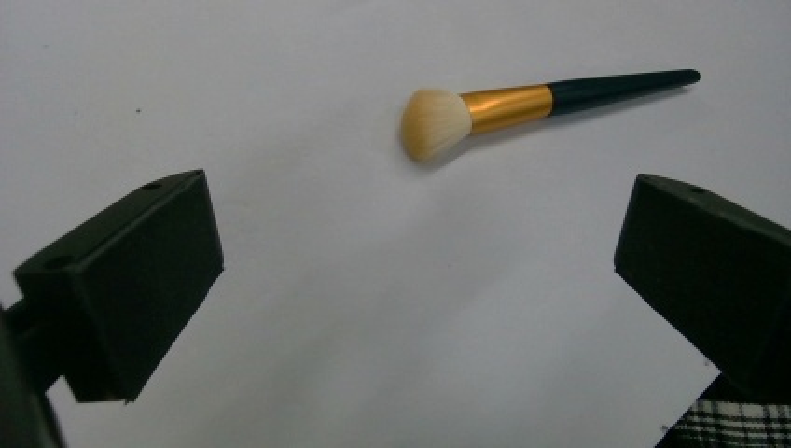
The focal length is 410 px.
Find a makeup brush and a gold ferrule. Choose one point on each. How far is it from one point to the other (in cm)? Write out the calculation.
Makeup brush: at (446, 116), depth ≈ 18.8 cm
Gold ferrule: at (504, 107), depth ≈ 19.8 cm
Difference in the image plane ≈ 3.1 cm
Depth difference = 19.8 − 18.8 = 1.0 cm
Total distance = √(difference in the image plane² + depth difference²) = √(3.1² + 1.0²) = 3.3 cm
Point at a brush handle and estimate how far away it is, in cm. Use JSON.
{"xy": [592, 92], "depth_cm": 21.1}
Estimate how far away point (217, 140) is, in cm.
19.3
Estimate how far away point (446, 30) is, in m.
0.237
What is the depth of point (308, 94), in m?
0.209
